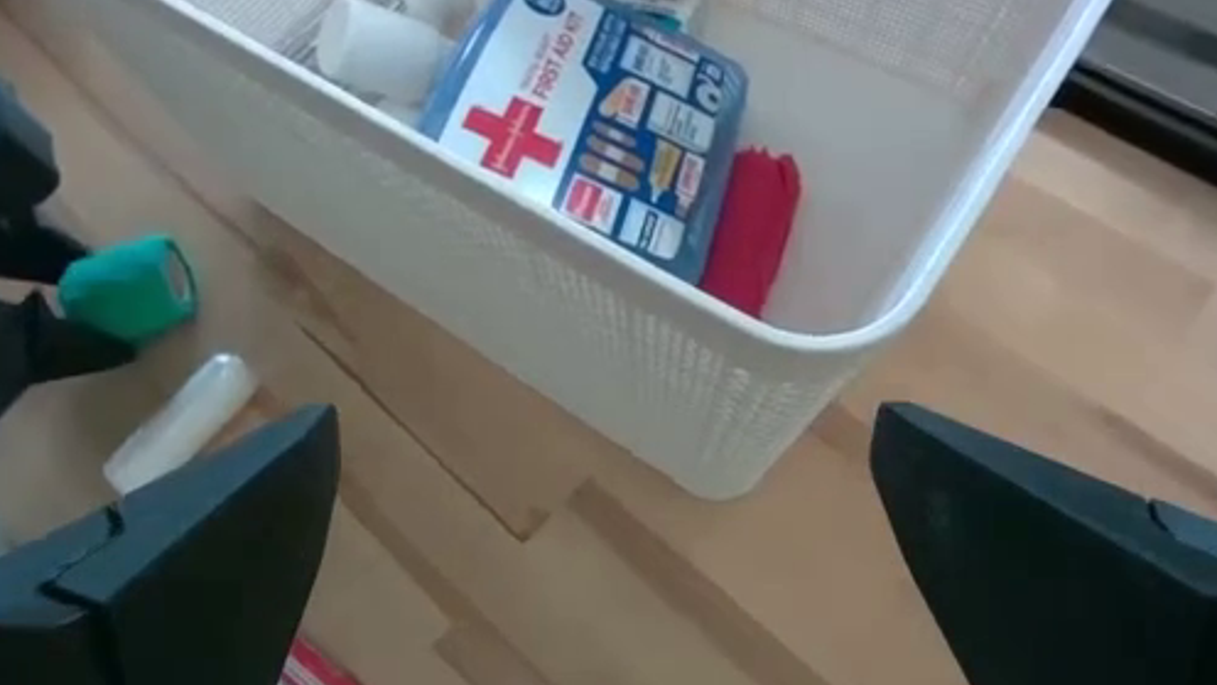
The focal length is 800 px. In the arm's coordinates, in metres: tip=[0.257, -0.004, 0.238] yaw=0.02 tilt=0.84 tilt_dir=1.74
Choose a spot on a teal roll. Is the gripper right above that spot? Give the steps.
Teal roll: pixel (133, 283)
Where the gripper would land: (681, 632)
Offset right in the picture ≈ -0.246 m
Offset up in the picture ≈ 0.152 m
Picture right, in the arm's axes = (cos(yaw), sin(yaw)) = (cos(0.02), sin(0.02)) = (1.000, 0.020)
Picture up, in the arm's axes = (-sin(yaw), cos(yaw)) = (-0.020, 1.000)
Move = offset right × picture right + offset up × picture up = -0.246 × (1.000, 0.020) + 0.152 × (-0.020, 1.000) = (-0.249, 0.147) m
Target = tip + move = (0.257, -0.004) + (-0.249, 0.147) = (0.008, 0.143) m
Distance to move = √((-0.249)² + 0.147²) = 0.289 m
Lined up (within 0.02 m)? 0.289 ≥ 0.02, so no
